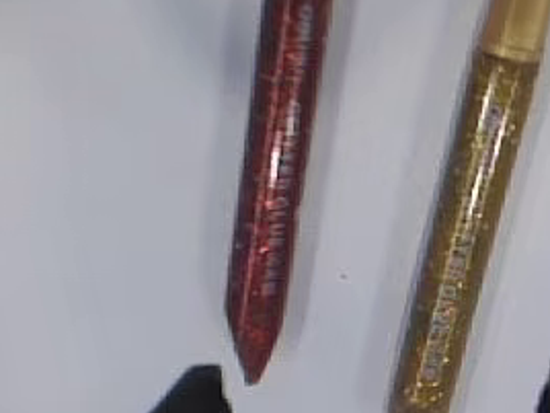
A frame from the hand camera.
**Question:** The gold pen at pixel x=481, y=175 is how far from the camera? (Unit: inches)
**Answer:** Looks like 8.2 inches.

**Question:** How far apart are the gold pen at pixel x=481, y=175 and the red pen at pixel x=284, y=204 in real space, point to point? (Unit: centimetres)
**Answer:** I'd say 4.4 centimetres.

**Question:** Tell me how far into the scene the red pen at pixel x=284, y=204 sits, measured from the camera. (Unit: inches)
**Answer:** Roughly 8.7 inches from the viewpoint.

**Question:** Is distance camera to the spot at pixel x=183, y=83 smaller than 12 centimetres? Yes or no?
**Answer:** No

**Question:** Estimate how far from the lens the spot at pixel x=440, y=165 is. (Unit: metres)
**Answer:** Maybe 0.221 metres.

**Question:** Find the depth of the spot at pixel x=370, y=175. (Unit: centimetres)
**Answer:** The spot at pixel x=370, y=175 sits about 22.6 centimetres away.

